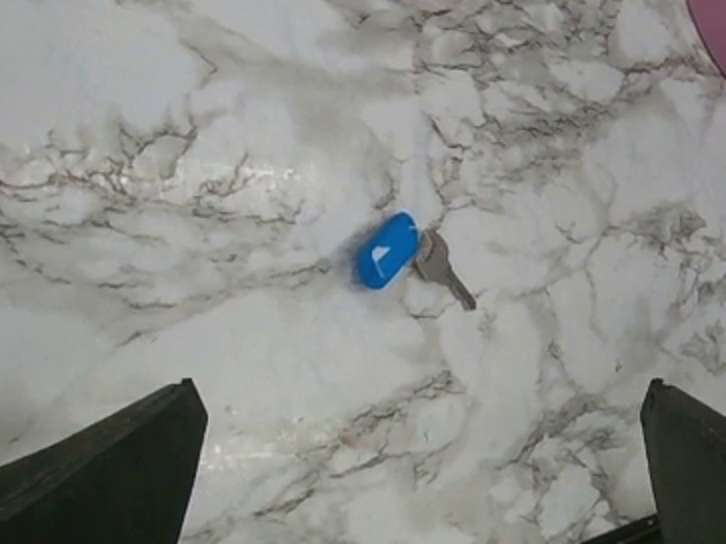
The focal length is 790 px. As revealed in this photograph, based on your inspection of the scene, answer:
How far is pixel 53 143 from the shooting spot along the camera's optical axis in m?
0.287

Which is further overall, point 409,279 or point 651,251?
point 651,251

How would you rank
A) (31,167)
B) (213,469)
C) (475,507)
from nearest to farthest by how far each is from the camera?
1. (31,167)
2. (213,469)
3. (475,507)

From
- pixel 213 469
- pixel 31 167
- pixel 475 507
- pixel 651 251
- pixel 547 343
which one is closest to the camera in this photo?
pixel 31 167

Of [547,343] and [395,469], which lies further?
[547,343]

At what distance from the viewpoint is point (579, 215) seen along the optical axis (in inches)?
18.66

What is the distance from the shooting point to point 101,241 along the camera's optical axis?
0.297 meters

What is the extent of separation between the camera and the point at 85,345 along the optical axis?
292 millimetres

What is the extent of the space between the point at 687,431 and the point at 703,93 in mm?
524

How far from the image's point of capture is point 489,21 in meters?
0.425

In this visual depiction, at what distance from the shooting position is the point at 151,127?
0.309 meters

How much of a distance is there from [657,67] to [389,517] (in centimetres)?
35.9

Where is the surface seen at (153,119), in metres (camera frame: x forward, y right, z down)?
(0.310, -0.079, -0.058)

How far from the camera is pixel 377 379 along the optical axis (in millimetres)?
376

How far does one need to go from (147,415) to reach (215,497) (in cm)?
20.7

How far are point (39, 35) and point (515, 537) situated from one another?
34.1 centimetres

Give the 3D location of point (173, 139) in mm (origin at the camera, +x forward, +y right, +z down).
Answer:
(315, -72, -51)

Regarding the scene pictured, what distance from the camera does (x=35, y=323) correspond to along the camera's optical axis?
28.3cm

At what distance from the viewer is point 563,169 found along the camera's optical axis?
0.464m

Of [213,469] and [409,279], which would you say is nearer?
[213,469]

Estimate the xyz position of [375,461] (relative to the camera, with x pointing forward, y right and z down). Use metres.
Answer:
(0.374, 0.006, 0.091)

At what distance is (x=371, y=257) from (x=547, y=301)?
0.144 m

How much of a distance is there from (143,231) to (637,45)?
367 mm
